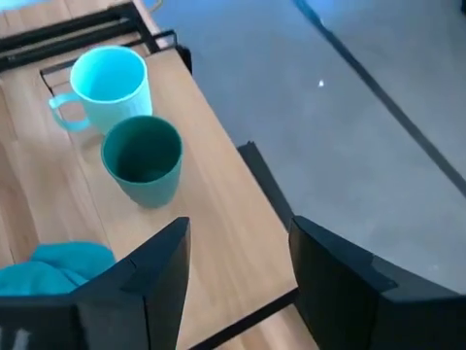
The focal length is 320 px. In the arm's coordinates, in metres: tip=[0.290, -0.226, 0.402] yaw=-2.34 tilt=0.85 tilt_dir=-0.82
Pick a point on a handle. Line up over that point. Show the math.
Handle: at (62, 98)
Going straight down, the gripper lands at: (208, 308)
Gap right in the image ≈ -0.173 m
Gap up in the image ≈ 0.208 m
Image right, in the arm's axes = (cos(yaw), sin(yaw)) = (cos(-2.34), sin(-2.34)) = (-0.696, -0.718)
Image up, in the arm's axes = (-sin(yaw), cos(yaw)) = (0.718, -0.696)
Move = gap right * image right + gap up * image up = -0.173 * (-0.696, -0.718) + 0.208 * (0.718, -0.696) = (0.270, -0.021) m
New position = tip + move = (0.290, -0.226) + (0.270, -0.021) = (0.560, -0.247) m
Distance to move = sqrt(0.270^2 + (-0.021)^2) = 0.271 m
Already lined up (within 0.02 m)? 0.271 >= 0.02, so no
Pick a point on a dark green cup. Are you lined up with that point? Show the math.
Dark green cup: at (142, 145)
Going straight down, the gripper lands at: (208, 308)
Gap right in the image ≈ -0.081 m
Gap up in the image ≈ 0.165 m
Image right, in the arm's axes = (cos(yaw), sin(yaw)) = (cos(-2.34), sin(-2.34)) = (-0.696, -0.718)
Image up, in the arm's axes = (-sin(yaw), cos(yaw)) = (0.718, -0.696)
Move = gap right * image right + gap up * image up = -0.081 * (-0.696, -0.718) + 0.165 * (0.718, -0.696) = (0.175, -0.057) m
New position = tip + move = (0.290, -0.226) + (0.175, -0.057) = (0.465, -0.283) m
Distance to move = sqrt(0.175^2 + (-0.057)^2) = 0.184 m
Lined up (within 0.02 m)? 0.184 >= 0.02, so no
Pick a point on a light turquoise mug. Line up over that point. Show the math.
Light turquoise mug: at (109, 84)
Going straight down, the gripper lands at: (208, 308)
Gap right in the image ≈ -0.136 m
Gap up in the image ≈ 0.263 m
Image right, in the arm's axes = (cos(yaw), sin(yaw)) = (cos(-2.34), sin(-2.34)) = (-0.696, -0.718)
Image up, in the arm's axes = (-sin(yaw), cos(yaw)) = (0.718, -0.696)
Move = gap right * image right + gap up * image up = -0.136 * (-0.696, -0.718) + 0.263 * (0.718, -0.696) = (0.283, -0.085) m
New position = tip + move = (0.290, -0.226) + (0.283, -0.085) = (0.573, -0.311) m
Distance to move = sqrt(0.283^2 + (-0.085)^2) = 0.295 m
Already lined up (within 0.02 m)? 0.295 >= 0.02, so no
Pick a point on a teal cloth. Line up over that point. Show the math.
Teal cloth: at (64, 263)
Going straight down, the gripper lands at: (208, 308)
Gap right in the image ≈ -0.212 m
Gap up in the image ≈ 0.069 m
Image right, in the arm's axes = (cos(yaw), sin(yaw)) = (cos(-2.34), sin(-2.34)) = (-0.696, -0.718)
Image up, in the arm's axes = (-sin(yaw), cos(yaw)) = (0.718, -0.696)
Move = gap right * image right + gap up * image up = -0.212 * (-0.696, -0.718) + 0.069 * (0.718, -0.696) = (0.197, 0.104) m
New position = tip + move = (0.290, -0.226) + (0.197, 0.104) = (0.487, -0.122) m
Distance to move = sqrt(0.197^2 + 0.104^2) = 0.223 m
Already lined up (within 0.02 m)? 0.223 >= 0.02, so no
